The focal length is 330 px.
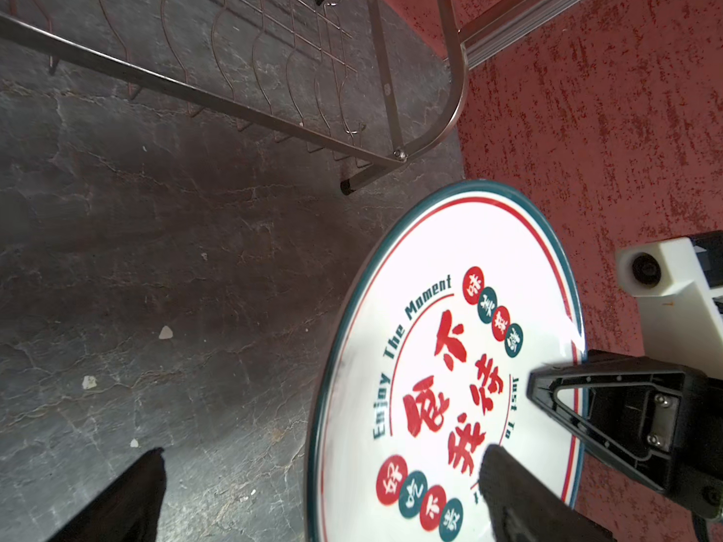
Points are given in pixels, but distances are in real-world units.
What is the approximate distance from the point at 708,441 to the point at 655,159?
552 mm

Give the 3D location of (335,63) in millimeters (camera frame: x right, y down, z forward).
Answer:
(-36, -245, 420)

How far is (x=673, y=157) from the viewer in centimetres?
58.6

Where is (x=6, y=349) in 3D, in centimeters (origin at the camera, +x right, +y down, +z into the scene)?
(-18.0, 3.7, 14.6)

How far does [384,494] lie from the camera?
0.126m

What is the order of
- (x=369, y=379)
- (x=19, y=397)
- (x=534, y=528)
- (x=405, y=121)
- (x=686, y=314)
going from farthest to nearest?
(x=405, y=121)
(x=686, y=314)
(x=19, y=397)
(x=369, y=379)
(x=534, y=528)

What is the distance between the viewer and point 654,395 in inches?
8.21

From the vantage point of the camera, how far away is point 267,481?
0.811 feet

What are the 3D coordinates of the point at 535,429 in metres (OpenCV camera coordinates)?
(0.101, 0.088, 0.208)

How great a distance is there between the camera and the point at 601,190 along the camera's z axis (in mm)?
640

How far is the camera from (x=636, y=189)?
0.611m

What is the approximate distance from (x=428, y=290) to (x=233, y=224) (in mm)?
184

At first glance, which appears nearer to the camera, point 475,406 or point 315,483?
point 315,483

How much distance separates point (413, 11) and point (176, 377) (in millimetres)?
706

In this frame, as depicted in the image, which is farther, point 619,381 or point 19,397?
point 619,381

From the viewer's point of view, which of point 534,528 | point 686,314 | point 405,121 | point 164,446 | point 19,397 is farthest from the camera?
point 405,121

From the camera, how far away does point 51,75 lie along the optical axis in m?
0.181

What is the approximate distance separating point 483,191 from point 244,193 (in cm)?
19.8

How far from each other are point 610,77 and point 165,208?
2.469ft

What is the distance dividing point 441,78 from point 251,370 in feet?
2.212

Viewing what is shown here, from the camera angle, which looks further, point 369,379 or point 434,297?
point 434,297

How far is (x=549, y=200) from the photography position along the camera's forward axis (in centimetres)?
68.8

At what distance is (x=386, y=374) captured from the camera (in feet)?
0.416
